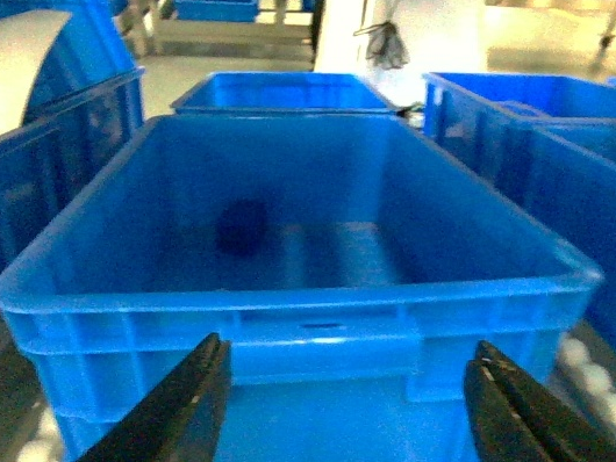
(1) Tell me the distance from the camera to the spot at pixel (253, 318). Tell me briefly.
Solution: Roughly 232 millimeters from the viewpoint.
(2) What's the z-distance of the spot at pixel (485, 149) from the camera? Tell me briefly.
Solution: 744 millimeters.
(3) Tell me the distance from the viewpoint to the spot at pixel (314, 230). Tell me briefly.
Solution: The spot at pixel (314, 230) sits about 665 millimeters away.
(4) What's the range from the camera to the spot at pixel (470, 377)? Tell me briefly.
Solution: Looks like 97 millimeters.
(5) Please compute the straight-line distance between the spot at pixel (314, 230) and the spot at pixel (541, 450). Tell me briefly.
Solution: Around 594 millimeters, point to point.
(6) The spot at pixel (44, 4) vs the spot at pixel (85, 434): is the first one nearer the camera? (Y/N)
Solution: N
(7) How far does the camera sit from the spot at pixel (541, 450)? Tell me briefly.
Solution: The camera is 72 millimeters from the spot at pixel (541, 450).
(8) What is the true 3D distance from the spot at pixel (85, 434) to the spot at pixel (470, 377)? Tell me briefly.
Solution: Around 246 millimeters.
